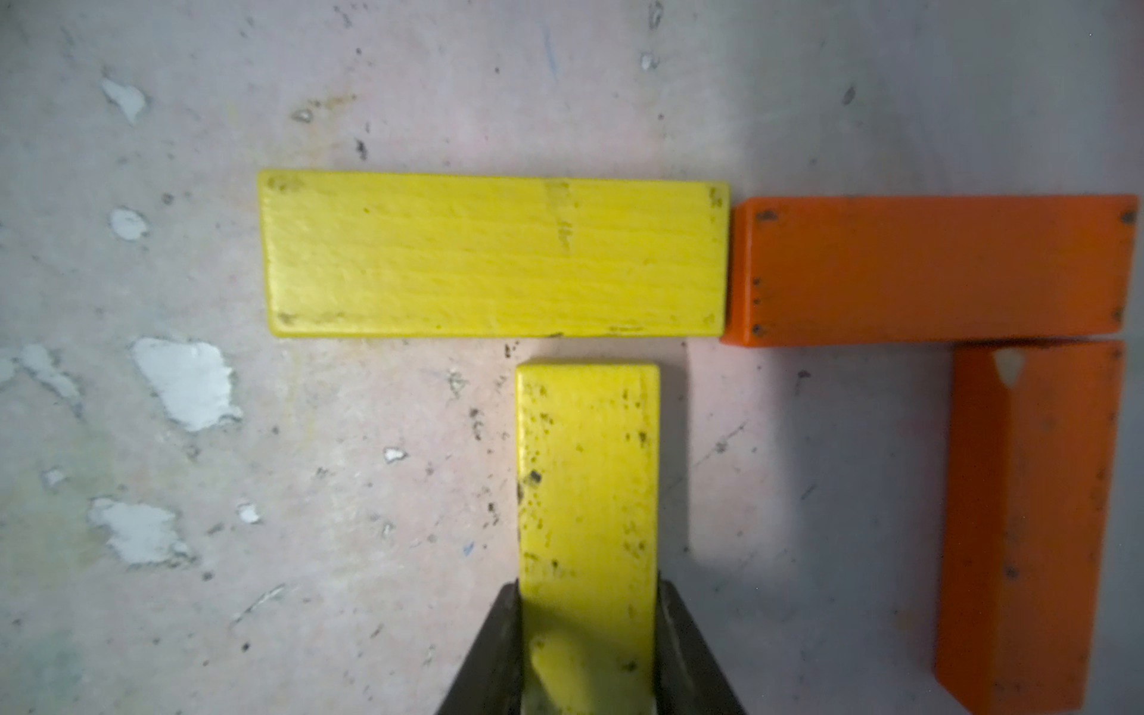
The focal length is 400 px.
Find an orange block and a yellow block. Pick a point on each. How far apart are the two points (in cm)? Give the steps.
Orange block: at (1034, 393), depth ≈ 9.3 cm
Yellow block: at (395, 254), depth ≈ 7.9 cm
Gap across the image ≈ 14.4 cm
Depth gap = 9.3 − 7.9 = 1.4 cm
Straight-line distance = √(gap across the image² + depth gap²) = √(14.4² + 1.4²) = 14.5 cm
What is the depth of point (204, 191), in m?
0.088
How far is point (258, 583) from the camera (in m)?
0.097
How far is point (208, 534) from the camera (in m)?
0.095
